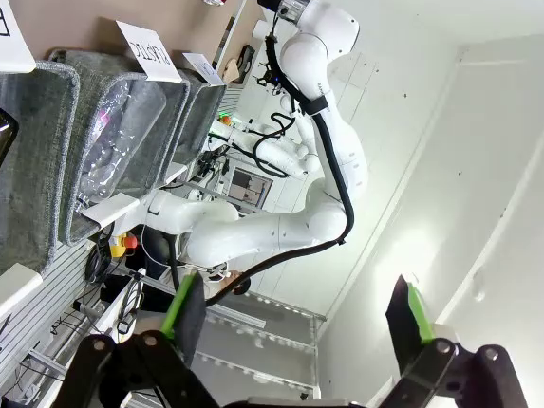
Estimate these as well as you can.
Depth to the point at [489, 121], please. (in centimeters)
~232.5 centimeters.
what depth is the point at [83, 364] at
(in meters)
~0.088 meters.
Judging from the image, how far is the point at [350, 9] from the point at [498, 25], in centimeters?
~149.5 centimeters.
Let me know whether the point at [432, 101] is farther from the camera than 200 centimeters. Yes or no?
Yes.
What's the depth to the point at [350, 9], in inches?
~120.2 inches.
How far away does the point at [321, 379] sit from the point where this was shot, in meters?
~3.538 meters.
